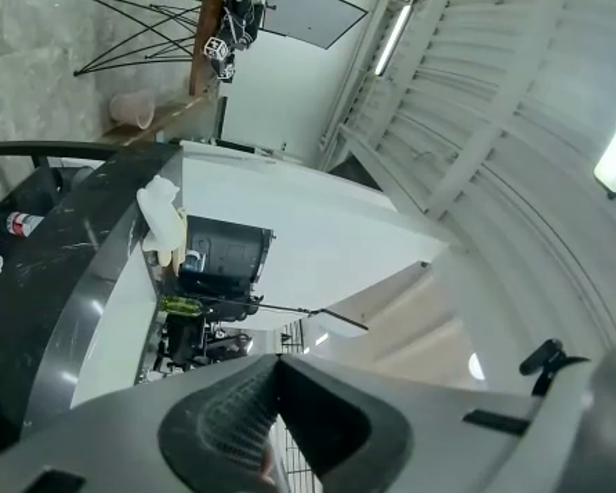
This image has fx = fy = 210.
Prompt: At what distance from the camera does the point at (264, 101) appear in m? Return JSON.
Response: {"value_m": 3.85}

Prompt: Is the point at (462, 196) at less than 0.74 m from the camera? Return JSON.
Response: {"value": false}

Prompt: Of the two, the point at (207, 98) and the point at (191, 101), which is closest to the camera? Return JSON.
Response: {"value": "point at (191, 101)"}

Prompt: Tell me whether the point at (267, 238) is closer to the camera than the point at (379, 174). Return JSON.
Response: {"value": true}

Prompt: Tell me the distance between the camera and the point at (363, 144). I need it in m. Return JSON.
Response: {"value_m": 3.12}

